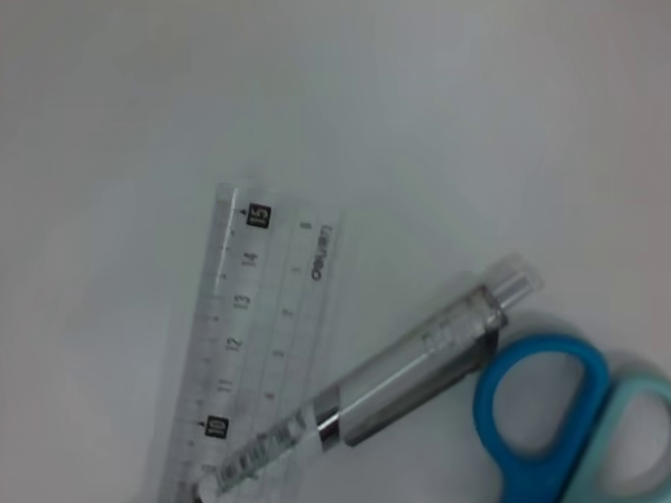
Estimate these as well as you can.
Depth to point (561, 420), please. Roughly is fine. It's 7 inches away.
distance from point (561, 420) to the ruler at (249, 345)? Roughly is fine. I'd say 3 inches.
Any idea how far point (190, 135) is from point (282, 138)? Roughly is fine. They're about 1 inch apart.
Tell me how far into the scene the ruler at (249, 345) sits, measured from the camera. Roughly is fine. Around 7 inches.
I want to know how far point (487, 409) is from the camera. Roughly is fine. It's roughly 7 inches from the lens.
Compute the depth of point (296, 386) in camera coordinates. Roughly is fine. Roughly 7 inches from the viewpoint.
